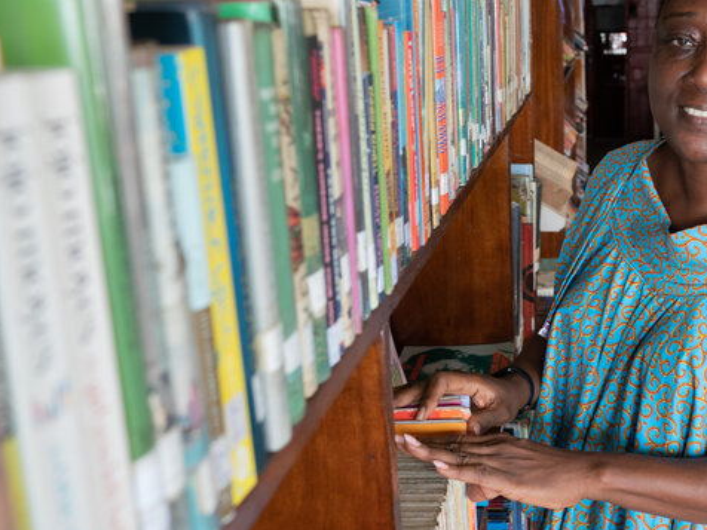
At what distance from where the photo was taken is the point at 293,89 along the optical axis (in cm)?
60

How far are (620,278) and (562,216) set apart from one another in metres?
1.49

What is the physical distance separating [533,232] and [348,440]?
155 centimetres

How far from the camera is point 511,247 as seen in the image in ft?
6.46

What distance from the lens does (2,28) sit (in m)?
0.39

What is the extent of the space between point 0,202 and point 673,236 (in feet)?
3.57

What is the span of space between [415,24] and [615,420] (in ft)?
2.24

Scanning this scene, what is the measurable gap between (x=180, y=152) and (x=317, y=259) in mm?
192

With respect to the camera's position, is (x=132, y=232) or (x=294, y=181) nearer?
(x=132, y=232)

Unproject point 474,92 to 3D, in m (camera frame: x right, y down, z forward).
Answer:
(0.17, -0.24, 1.34)

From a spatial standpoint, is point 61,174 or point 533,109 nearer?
point 61,174

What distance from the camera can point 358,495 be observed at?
0.92 meters

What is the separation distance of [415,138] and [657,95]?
494 mm

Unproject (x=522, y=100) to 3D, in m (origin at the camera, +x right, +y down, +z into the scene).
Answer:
(0.39, -0.38, 2.18)

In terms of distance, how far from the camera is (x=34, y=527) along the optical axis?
374mm

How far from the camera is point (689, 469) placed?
114 centimetres

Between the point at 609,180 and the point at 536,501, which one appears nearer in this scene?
the point at 536,501

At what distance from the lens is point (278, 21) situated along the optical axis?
1.90 feet

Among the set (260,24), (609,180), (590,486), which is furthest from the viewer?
(609,180)

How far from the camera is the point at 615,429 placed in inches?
52.8

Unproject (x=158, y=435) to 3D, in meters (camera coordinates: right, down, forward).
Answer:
(-0.09, 0.08, 0.45)

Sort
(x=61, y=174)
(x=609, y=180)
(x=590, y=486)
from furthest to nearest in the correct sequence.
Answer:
(x=609, y=180) → (x=590, y=486) → (x=61, y=174)

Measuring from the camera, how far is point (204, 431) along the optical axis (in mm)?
499
